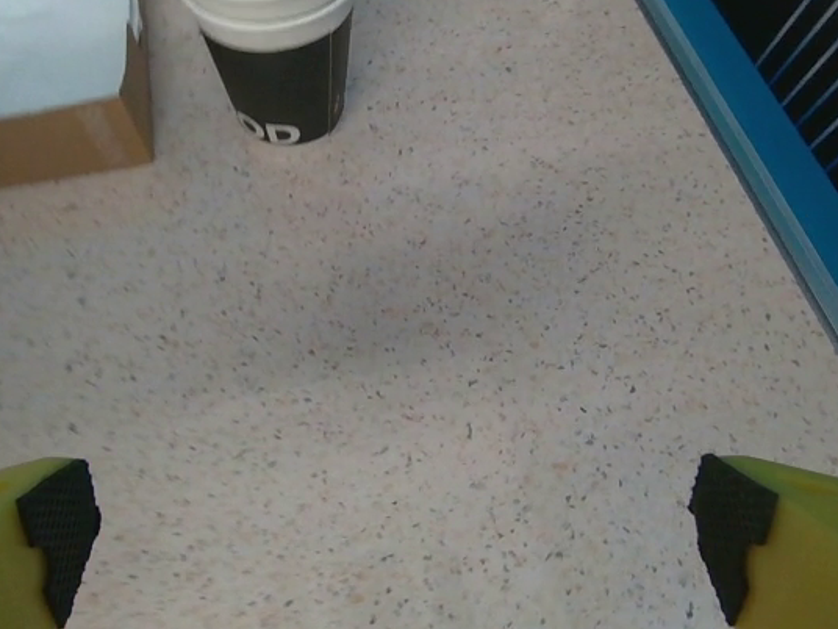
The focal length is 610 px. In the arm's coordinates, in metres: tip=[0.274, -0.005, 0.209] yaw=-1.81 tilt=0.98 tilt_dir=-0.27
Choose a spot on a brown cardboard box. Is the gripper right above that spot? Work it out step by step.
Brown cardboard box: pixel (22, 146)
Spot straight below the gripper: (376, 569)
Offset right in the image ≈ -0.192 m
Offset up in the image ≈ 0.204 m
Image right, in the arm's axes = (cos(yaw), sin(yaw)) = (cos(-1.81), sin(-1.81)) = (-0.237, -0.972)
Image up, in the arm's axes = (-sin(yaw), cos(yaw)) = (0.972, -0.237)
Move = offset right × image right + offset up × image up = -0.192 × (-0.237, -0.972) + 0.204 × (0.972, -0.237) = (0.244, 0.138) m
Target = tip + move = (0.274, -0.005) + (0.244, 0.138) = (0.518, 0.133) m
Length of the move = √(0.244² + 0.138²) = 0.280 m
Lined up (within 0.02 m)? 0.280 ≥ 0.02, so no
